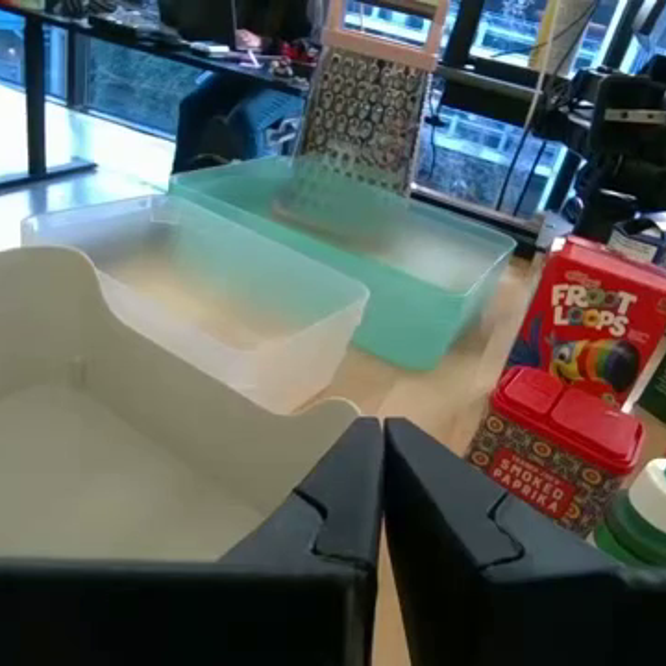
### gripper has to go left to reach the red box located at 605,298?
No

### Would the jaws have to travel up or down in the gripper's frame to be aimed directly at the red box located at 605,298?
Down

